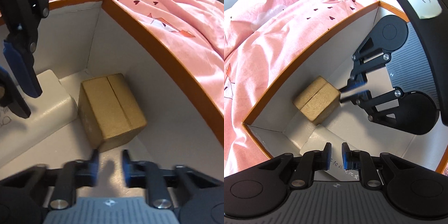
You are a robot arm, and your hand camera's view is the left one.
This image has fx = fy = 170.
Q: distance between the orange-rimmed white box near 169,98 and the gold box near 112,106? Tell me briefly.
It comes to 1.8 inches.

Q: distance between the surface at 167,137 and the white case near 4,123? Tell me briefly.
It comes to 6.3 inches.

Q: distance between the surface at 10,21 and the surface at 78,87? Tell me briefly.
It comes to 5.1 inches.

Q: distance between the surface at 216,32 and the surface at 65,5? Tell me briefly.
It comes to 15.9 inches.

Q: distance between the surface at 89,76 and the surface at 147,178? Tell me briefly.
It comes to 6.8 inches.

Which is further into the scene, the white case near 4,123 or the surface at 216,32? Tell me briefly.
The surface at 216,32.

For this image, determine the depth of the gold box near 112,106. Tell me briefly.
5.6 inches or so.

